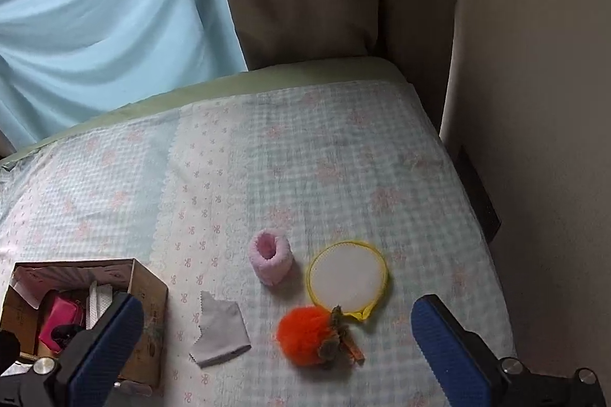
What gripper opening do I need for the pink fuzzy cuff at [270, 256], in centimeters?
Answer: 5.5cm, roughly.
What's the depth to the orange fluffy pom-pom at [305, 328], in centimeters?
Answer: About 34.3cm from the camera.
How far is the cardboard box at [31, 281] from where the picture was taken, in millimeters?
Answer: It's 472mm away.
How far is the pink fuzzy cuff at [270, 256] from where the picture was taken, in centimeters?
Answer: Roughly 43.9cm from the viewpoint.
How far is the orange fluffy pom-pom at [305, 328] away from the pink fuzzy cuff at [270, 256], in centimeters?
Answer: It comes to 12.6cm.
